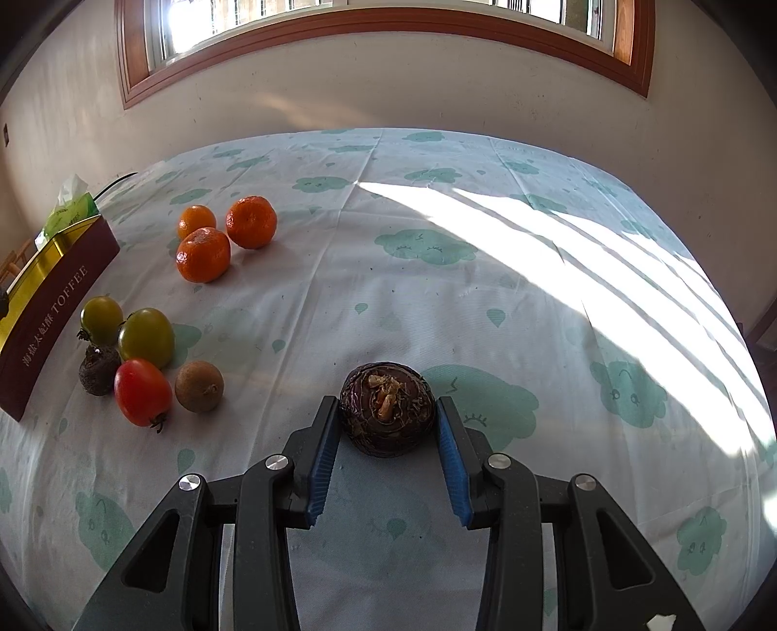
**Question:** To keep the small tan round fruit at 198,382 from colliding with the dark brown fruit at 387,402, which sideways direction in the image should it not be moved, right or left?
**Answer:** right

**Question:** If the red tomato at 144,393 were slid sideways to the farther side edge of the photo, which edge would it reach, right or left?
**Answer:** right

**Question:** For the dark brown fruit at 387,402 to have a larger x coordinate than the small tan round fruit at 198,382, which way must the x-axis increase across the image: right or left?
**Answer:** right

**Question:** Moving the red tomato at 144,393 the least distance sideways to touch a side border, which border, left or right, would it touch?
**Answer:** left

